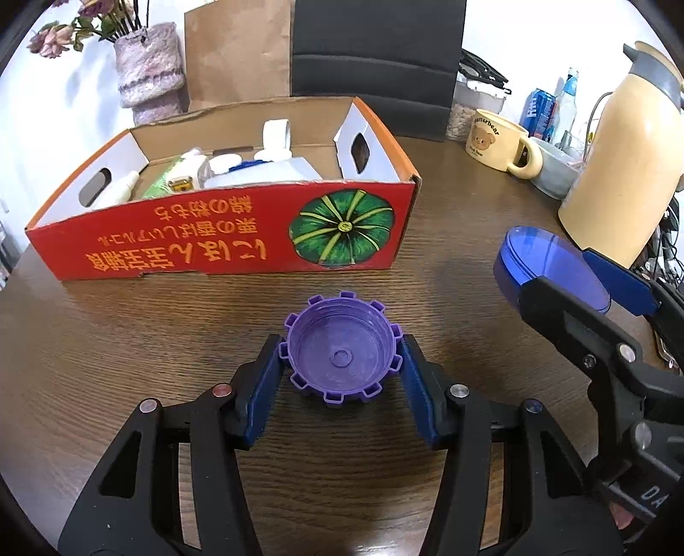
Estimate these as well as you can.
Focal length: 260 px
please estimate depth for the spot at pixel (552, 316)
6.9 centimeters, roughly.
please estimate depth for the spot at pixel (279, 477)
9.2 centimeters, roughly.
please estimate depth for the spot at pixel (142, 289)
15.5 centimeters, roughly.
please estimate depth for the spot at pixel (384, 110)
35.0 centimeters, roughly.
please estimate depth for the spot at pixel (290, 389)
12.3 centimeters, roughly.
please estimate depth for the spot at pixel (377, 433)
11.0 centimeters, roughly.
